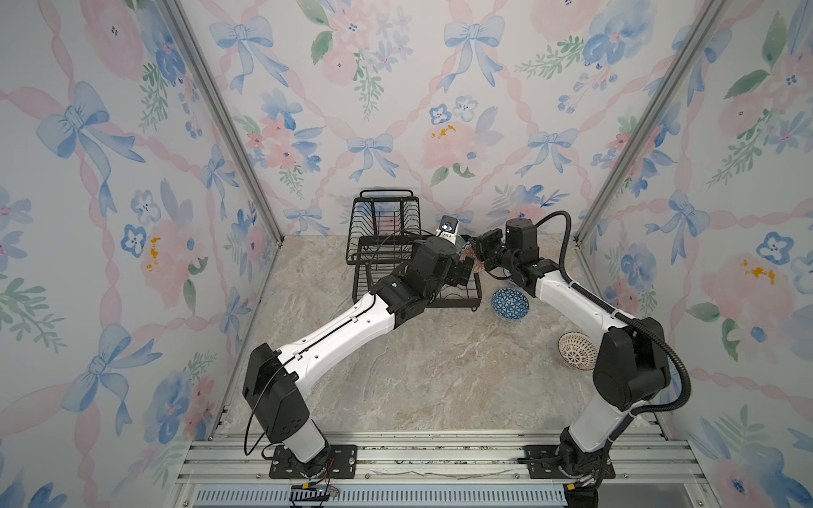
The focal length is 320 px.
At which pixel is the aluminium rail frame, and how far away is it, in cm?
(396, 469), 75.3 cm
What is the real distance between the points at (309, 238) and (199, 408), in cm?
65.3
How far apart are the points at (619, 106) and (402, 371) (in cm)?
95.7
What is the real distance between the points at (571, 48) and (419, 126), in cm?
41.8
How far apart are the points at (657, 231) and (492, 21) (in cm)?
70.0
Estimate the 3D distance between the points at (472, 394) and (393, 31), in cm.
93.9
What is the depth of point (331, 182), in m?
1.076
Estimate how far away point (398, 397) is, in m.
0.859
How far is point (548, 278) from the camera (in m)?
0.624
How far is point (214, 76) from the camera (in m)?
0.819
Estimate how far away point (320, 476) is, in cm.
73.4
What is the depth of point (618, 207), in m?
1.051
